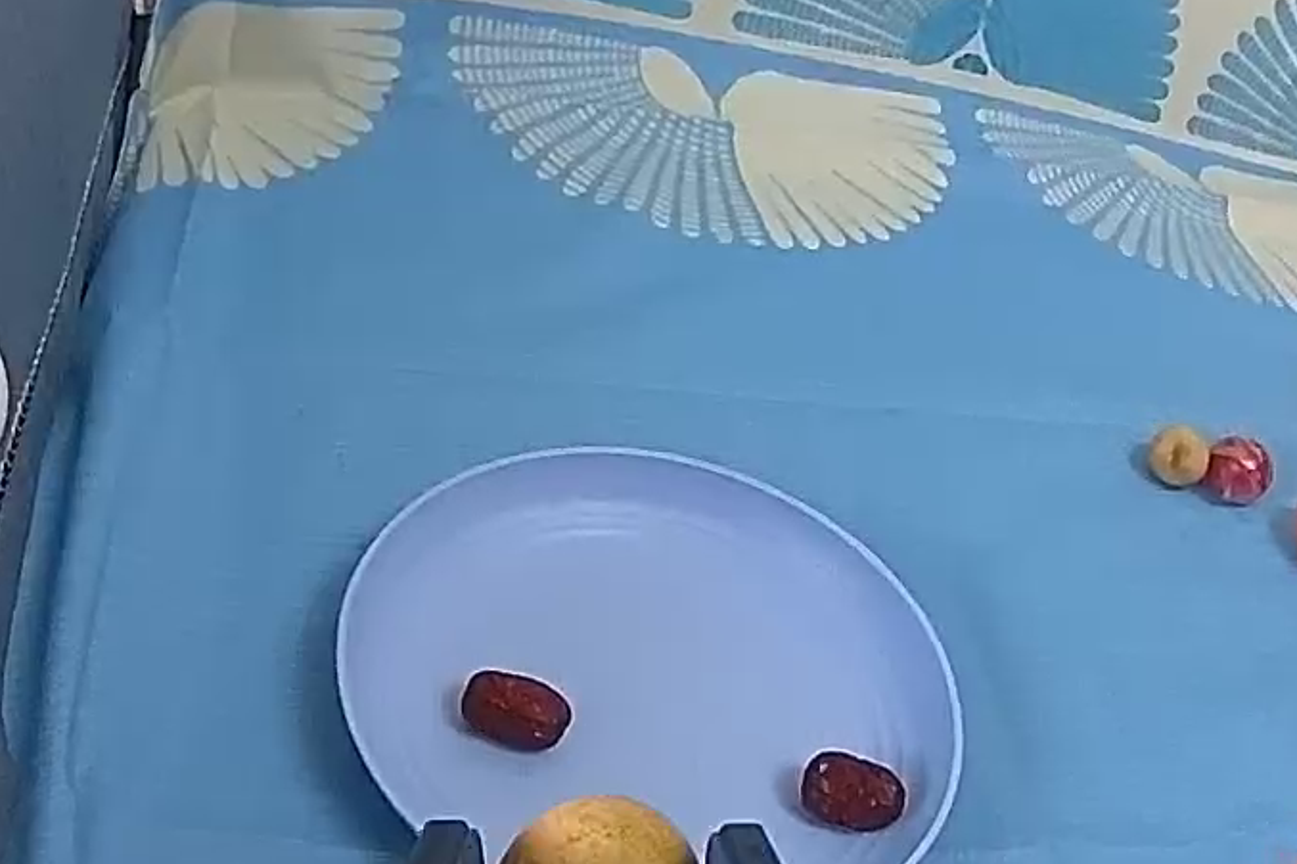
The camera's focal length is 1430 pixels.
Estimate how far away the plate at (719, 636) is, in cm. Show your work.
Real size ≈ 20.1 cm
Edges: (339, 618), (961, 720)
Apparent size = √((961 − 339)² + (720 − 618)²) = 630 px
Depth = focal length × real size / apparent size = 1430 × 20.1 / 630 = 45.6 cm
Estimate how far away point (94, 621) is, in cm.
43.0
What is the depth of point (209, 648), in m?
0.437
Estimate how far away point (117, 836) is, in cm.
37.8
